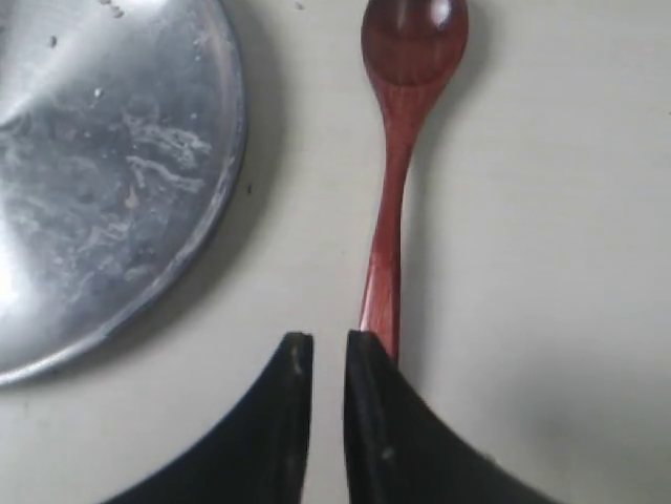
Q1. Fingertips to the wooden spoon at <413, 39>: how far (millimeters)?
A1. 135 millimetres

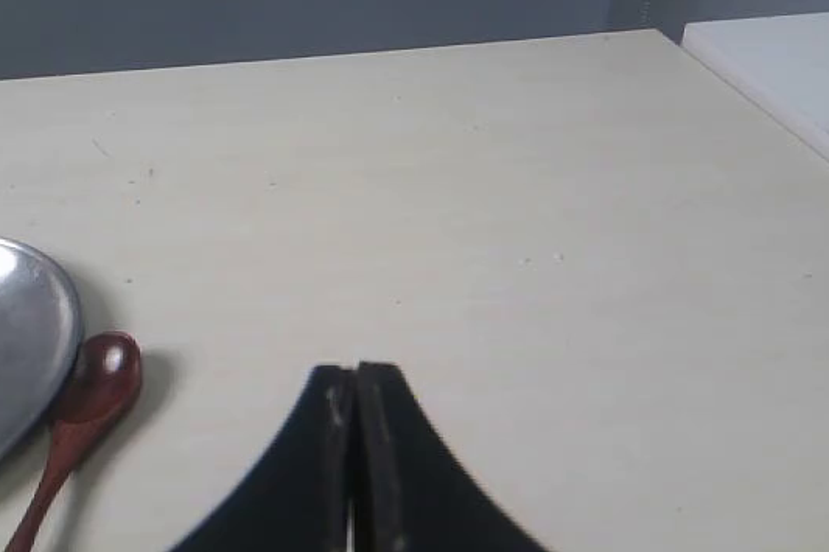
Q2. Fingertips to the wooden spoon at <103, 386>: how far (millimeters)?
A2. 252 millimetres

